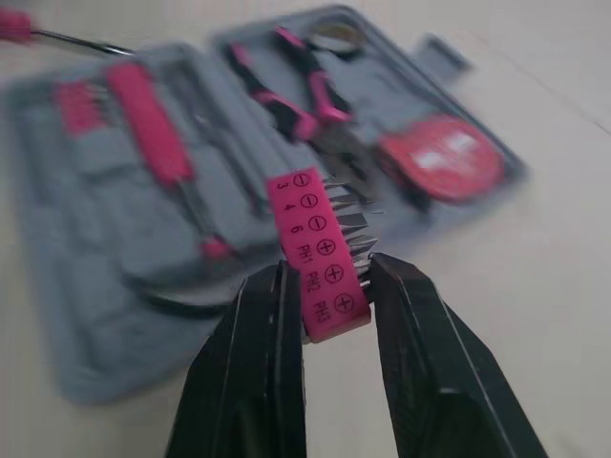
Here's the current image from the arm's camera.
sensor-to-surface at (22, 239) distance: 17.4 centimetres
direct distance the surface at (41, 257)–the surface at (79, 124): 8.2 centimetres
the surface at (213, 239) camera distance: 17.4 centimetres
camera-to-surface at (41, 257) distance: 17.0 centimetres
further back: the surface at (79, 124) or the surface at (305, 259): the surface at (79, 124)
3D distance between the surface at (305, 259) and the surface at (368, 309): 2.0 centimetres
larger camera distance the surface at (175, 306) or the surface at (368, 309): the surface at (175, 306)
